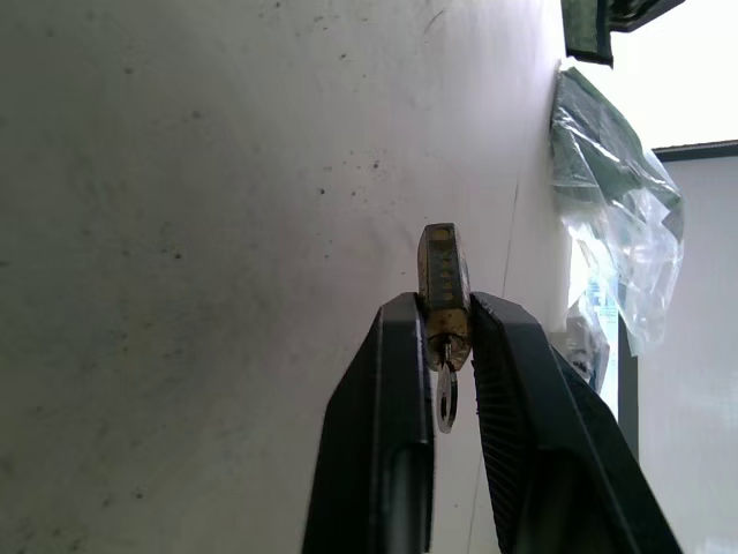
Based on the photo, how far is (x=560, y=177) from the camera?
481mm

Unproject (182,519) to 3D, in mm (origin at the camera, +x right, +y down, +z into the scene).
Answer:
(-32, 44, 81)

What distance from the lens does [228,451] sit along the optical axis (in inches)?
3.58

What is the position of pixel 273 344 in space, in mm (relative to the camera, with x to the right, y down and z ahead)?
(-20, 15, 103)

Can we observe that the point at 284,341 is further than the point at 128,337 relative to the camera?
Yes

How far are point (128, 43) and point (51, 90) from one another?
17 millimetres

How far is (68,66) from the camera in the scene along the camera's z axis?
0.07 metres

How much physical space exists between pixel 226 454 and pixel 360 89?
4.03 inches

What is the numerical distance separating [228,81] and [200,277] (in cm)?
3.9

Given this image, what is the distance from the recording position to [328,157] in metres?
0.12

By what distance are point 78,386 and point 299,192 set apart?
2.45 inches

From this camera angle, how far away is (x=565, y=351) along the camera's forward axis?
1.670ft

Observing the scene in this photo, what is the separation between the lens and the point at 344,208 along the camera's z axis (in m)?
0.13

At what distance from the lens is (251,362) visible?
0.10m

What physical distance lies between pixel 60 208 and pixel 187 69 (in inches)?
1.35

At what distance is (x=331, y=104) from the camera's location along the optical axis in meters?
0.12

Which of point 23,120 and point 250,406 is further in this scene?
point 250,406

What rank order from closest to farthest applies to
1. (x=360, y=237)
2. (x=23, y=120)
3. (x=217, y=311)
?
(x=23, y=120)
(x=217, y=311)
(x=360, y=237)

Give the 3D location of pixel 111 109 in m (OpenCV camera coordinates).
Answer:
(-0.039, -0.026, 0.070)

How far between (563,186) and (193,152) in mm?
476

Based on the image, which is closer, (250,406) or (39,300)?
(39,300)

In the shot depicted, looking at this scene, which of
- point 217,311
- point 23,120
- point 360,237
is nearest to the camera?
point 23,120

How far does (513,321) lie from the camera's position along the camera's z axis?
7.8 cm
